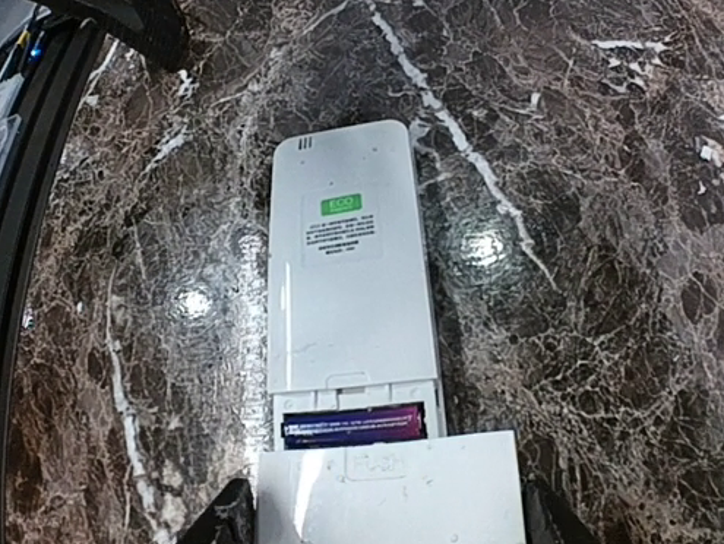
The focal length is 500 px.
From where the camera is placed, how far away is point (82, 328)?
201mm

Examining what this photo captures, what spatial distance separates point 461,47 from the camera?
22.2cm

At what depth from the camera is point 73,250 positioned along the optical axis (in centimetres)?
22.1

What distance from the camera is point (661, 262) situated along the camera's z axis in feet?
0.523

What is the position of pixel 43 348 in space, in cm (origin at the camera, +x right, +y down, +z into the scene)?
(-15.0, 3.7, 20.2)

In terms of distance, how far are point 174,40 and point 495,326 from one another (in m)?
0.133

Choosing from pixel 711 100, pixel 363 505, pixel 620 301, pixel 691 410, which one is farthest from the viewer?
pixel 711 100

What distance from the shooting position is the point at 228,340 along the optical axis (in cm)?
18.4

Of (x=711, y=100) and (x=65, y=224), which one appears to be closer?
(x=711, y=100)

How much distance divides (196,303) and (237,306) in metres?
0.019

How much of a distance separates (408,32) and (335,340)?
6.47 inches

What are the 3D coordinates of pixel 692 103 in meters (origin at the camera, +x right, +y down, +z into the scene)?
(0.149, -0.075, 0.183)

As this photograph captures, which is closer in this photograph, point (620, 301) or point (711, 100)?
point (620, 301)

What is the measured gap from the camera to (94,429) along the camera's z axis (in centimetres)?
18.0

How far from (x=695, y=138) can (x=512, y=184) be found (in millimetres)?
88

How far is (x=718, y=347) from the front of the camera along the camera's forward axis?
142 mm

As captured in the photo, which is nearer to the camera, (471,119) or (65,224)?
(471,119)

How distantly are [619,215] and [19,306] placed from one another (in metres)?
0.278

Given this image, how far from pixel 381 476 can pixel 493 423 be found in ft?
0.242

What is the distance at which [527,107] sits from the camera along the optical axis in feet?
0.653

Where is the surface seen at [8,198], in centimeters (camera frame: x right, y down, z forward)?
(-21.7, -4.2, 25.3)

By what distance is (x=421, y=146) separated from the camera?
0.202 meters

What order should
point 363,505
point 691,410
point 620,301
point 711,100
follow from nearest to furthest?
point 363,505 → point 691,410 → point 620,301 → point 711,100
